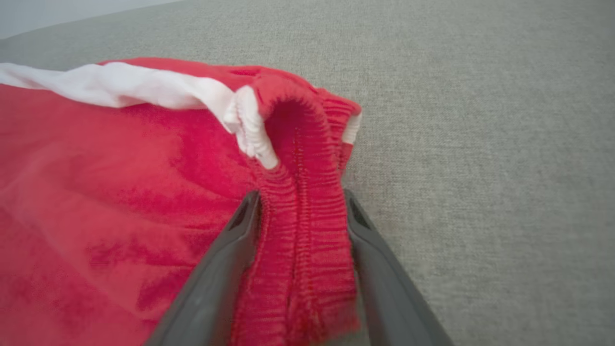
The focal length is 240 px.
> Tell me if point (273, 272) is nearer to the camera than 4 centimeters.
No
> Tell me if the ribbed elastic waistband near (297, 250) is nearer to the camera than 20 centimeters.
Yes
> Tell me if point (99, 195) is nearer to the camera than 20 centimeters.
Yes
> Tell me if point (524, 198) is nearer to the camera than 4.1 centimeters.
No
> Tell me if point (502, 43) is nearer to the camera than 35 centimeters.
Yes
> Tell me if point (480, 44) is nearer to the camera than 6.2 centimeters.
No
